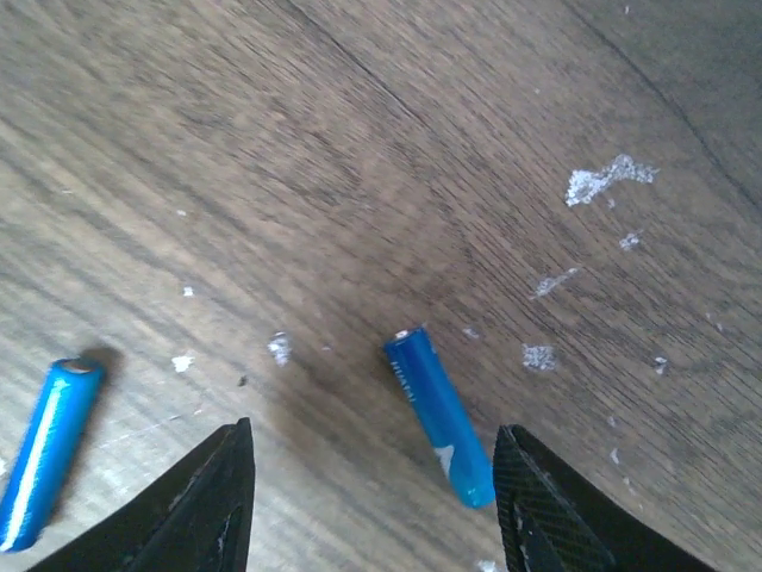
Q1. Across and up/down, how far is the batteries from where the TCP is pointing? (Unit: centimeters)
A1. right: 1.2 cm and up: 0.0 cm

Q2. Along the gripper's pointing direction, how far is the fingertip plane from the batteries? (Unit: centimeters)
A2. 1.1 cm

